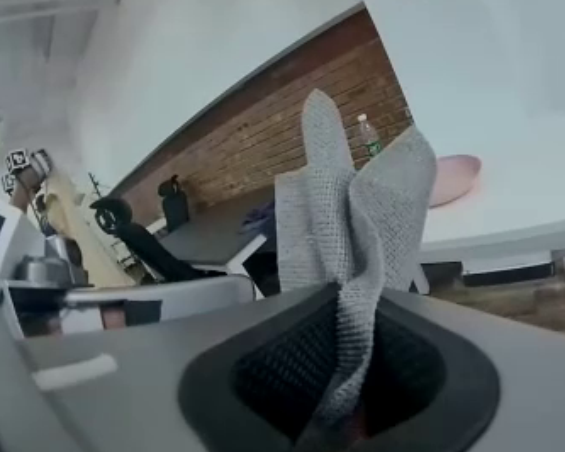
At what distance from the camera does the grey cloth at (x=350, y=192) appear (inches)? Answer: 4.3 inches
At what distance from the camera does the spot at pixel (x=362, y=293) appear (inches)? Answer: 3.9 inches
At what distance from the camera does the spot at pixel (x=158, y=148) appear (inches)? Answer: 87.9 inches
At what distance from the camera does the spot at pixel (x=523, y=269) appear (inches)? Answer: 33.0 inches
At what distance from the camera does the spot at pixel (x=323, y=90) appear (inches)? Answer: 45.8 inches
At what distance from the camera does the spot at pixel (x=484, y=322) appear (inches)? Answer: 2.5 inches
